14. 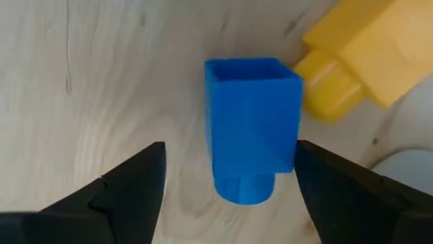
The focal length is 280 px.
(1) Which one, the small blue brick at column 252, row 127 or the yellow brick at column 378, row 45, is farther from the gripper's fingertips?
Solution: yellow brick
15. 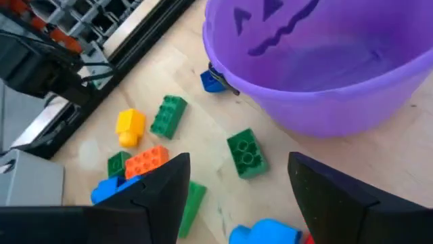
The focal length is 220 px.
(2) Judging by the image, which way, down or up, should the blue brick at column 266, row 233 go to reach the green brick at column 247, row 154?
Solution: up
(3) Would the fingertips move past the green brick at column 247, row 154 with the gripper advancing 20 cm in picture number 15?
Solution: Yep
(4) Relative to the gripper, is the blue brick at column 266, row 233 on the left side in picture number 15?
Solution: Nope
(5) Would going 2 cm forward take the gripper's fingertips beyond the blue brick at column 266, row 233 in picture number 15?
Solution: Nope
